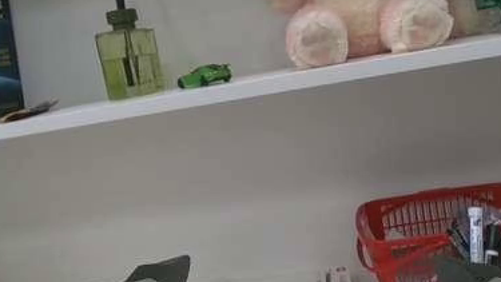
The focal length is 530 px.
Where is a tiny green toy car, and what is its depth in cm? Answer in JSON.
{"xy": [209, 74], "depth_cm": 63.0}
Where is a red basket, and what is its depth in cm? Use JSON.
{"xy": [420, 218], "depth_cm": 82.2}
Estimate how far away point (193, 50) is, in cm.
82.2
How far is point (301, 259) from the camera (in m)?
0.871
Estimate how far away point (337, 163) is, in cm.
83.2
